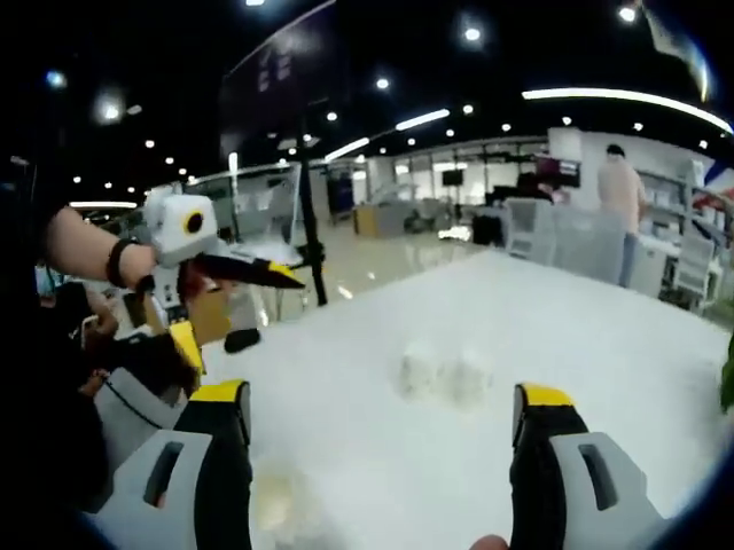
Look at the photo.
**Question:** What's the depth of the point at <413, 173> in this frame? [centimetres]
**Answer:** The depth is 544.9 centimetres.

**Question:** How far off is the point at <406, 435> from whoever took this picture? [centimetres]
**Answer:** Depth: 27.5 centimetres.

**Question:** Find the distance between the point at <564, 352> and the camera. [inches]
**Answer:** It's about 14.6 inches away.

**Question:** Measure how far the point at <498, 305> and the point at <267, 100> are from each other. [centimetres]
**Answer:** Roughly 85.5 centimetres in a straight line.

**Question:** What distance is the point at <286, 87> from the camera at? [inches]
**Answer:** Depth: 17.5 inches.

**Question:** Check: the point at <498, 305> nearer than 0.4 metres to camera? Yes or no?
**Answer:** no

